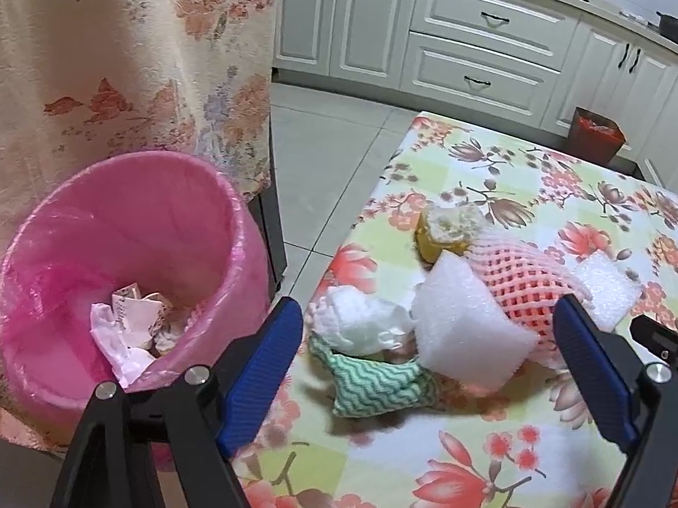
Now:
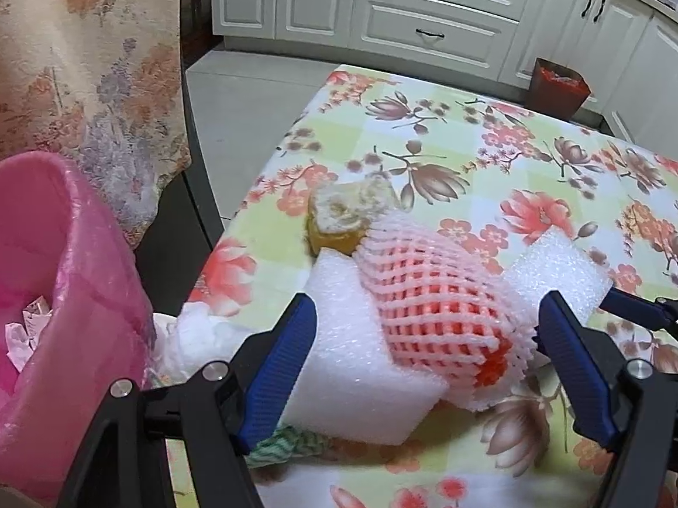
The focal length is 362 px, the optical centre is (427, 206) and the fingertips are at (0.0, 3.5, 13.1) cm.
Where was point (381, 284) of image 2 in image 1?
[490, 274]
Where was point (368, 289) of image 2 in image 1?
[479, 278]
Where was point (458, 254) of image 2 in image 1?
[544, 258]
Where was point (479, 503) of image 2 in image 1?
[549, 447]
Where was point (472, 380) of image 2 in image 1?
[552, 345]
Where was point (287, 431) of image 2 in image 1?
[419, 378]
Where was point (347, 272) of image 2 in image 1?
[464, 265]
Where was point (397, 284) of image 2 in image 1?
[504, 273]
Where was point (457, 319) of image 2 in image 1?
[551, 302]
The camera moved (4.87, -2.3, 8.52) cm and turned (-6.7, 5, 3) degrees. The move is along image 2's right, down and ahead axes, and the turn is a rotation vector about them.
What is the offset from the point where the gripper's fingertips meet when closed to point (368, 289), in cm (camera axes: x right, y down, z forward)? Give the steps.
In image 1: (479, 278)
Lens distortion: small
Corrected for the turn = (479, 278) rotated by (6.7, -5, -3) degrees = (449, 232)
Disparity in x = 449 - 368 = 81 px
Pixels from centre = 449 - 427 = 22 px
Depth = (focal length * move right - pixels from centre * move ahead) / disparity = (362 * 4.87 - 22 * 8.52) / 81 = (1762.94 - 187.44) / 81 = 1575.5 / 81 = 19.5 cm
Right of the camera = (x - centre x) * depth / focal length = (368 - 427) * 19.5 / 362 = -3.2 cm
Down from the camera = (y - centre y) * depth / focal length = (289 - 206) * 19.5 / 362 = 4.5 cm
From the fingertips = (right, down, depth) - fingertips = (-3.2, 4.5, 19.5) - (0.0, 3.5, 13.1) = (-3.2, 1.0, 6.4) cm
Would the fingertips close on that exact spot? no
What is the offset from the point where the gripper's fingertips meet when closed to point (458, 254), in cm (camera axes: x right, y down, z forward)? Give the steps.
In image 1: (544, 258)
Lens distortion: too large to triangulate
Depth ~ 18.5 cm
Right of the camera = (x - centre x) * depth / focal length = (458 - 427) * 18.5 / 362 = 1.6 cm
Down from the camera = (y - centre y) * depth / focal length = (254 - 206) * 18.5 / 362 = 2.5 cm
From the fingertips = (right, down, depth) - fingertips = (1.6, 2.5, 18.5) - (0.0, 3.5, 13.1) = (1.6, -1.0, 5.4) cm
Would the fingertips close on that exact spot? no
